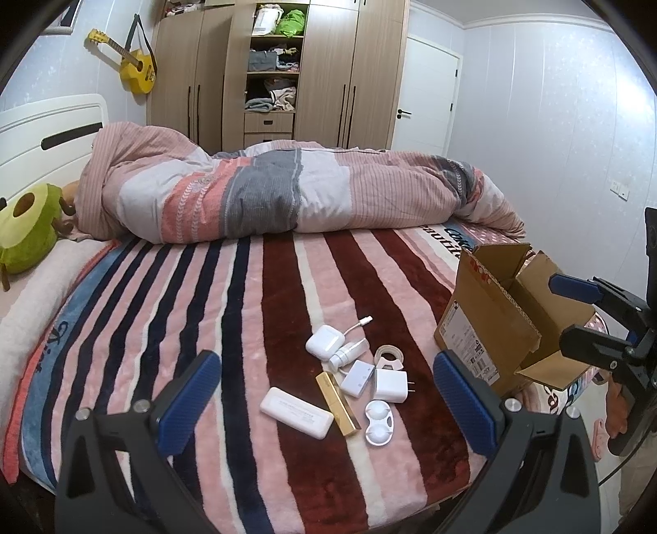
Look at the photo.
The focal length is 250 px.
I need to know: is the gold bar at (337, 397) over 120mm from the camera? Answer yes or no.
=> yes
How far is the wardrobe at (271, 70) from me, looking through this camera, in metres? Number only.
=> 1.459
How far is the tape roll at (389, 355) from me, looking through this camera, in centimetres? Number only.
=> 35.0
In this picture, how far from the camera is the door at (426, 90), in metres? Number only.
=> 2.091
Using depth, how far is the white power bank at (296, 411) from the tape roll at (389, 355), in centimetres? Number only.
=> 16.0
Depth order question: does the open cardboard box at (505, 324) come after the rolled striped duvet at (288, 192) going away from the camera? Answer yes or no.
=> no
